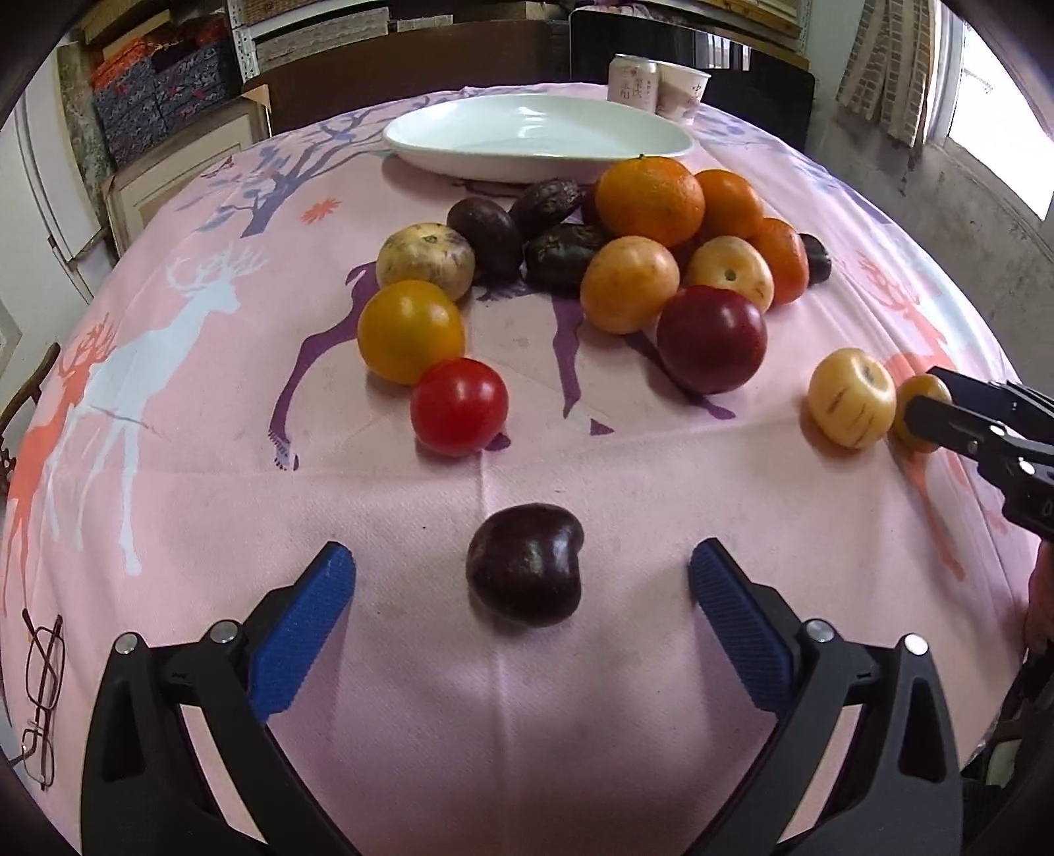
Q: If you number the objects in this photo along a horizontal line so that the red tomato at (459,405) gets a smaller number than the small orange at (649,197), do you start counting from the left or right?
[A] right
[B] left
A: [B] left
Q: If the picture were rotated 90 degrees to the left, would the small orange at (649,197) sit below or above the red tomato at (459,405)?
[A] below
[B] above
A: [B] above
